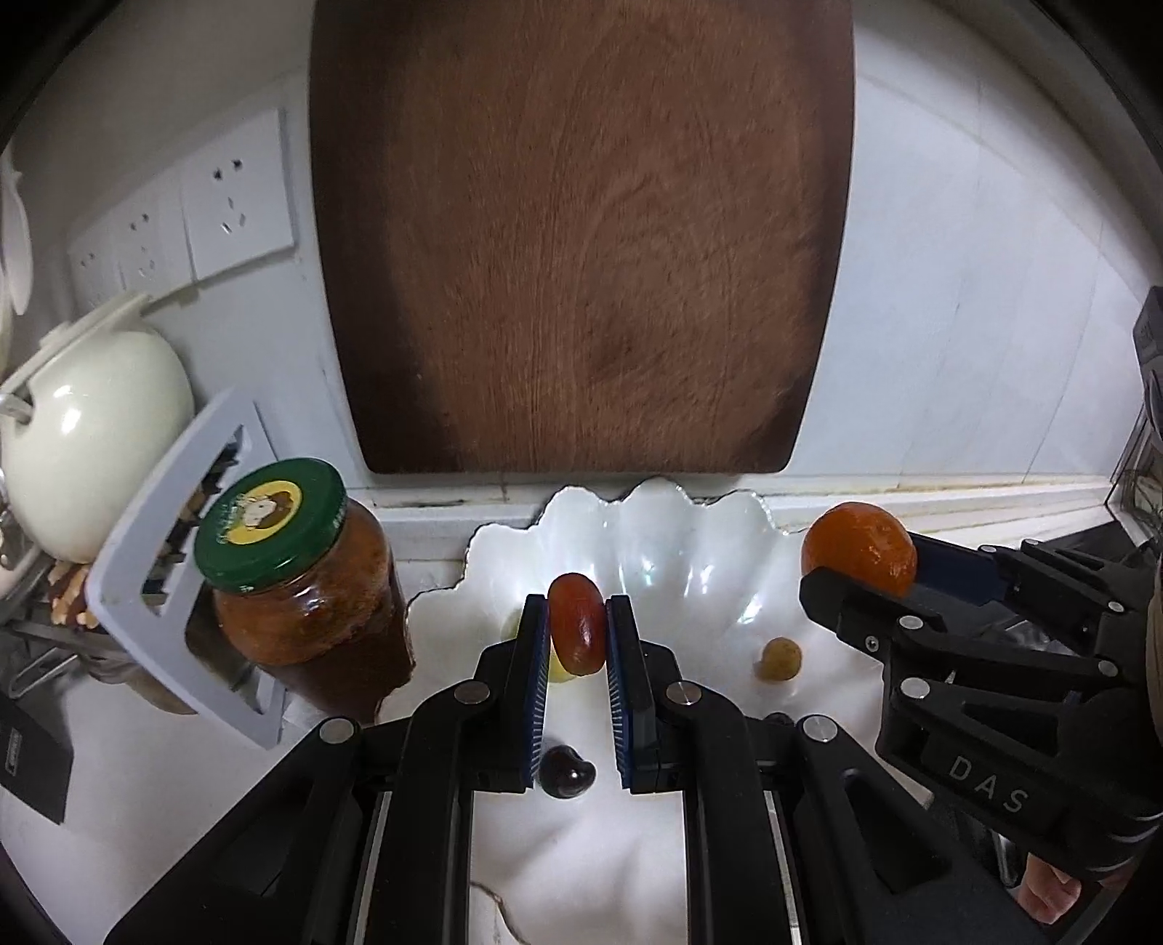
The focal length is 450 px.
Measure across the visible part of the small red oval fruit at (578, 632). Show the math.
Real size ≈ 2.9 cm
Endpoints: (575, 573), (581, 676)
Apparent size = √((581 - 575)² + (676 - 573)²) = 103 px
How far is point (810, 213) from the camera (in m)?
0.165
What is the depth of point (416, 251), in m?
0.179
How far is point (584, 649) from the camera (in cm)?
10.8
